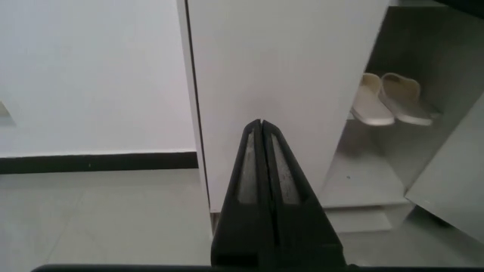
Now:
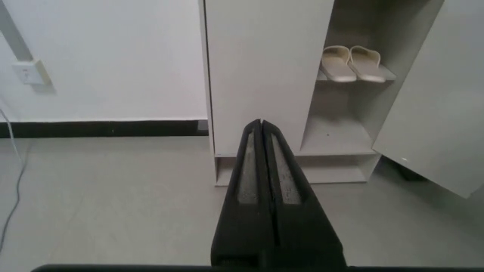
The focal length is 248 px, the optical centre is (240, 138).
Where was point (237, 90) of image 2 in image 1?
[235, 141]
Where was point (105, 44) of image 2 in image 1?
[72, 68]
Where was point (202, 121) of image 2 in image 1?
[192, 153]
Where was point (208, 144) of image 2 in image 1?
[203, 181]
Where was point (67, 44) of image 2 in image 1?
[25, 70]
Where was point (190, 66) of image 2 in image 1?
[179, 92]
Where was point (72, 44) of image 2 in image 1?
[31, 69]
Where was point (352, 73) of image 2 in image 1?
[387, 113]
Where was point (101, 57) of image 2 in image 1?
[69, 83]
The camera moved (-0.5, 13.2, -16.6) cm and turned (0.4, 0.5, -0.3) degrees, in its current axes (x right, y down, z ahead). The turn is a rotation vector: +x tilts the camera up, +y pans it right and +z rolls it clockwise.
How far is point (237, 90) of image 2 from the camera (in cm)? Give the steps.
Match in image 1: (235, 141)
Lens distortion: small
Without the rotation = (235, 141) rotated by (-0.4, -0.5, 0.3) degrees = (233, 143)
Parallax in y = 143 − 90 = 53 px
Pixels from centre = 143 − 138 = 5 px
Depth = (focal length × move down − pixels from centre × move ahead) / parallax = (248 × 13.2 − 5 × (-16.6)) / 53 = (3273.6 − (-83)) / 53 = 3356.6 / 53 = 63.3 cm
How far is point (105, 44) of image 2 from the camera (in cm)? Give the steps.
Match in image 1: (72, 68)
Lens distortion: small
Without the rotation = (72, 68) rotated by (-0.4, -0.5, 0.3) degrees = (70, 69)
Parallax in x = 70 − 105 = -35 px
Pixels from centre = 70 − 240 = -170 px
Depth = (focal length × move right − pixels from centre × move ahead) / parallax = (248 × (-0.5) − (-170) × (-16.6)) / (-35) = (-124 − 2822) / (-35) = -2946 / (-35) = 84.2 cm
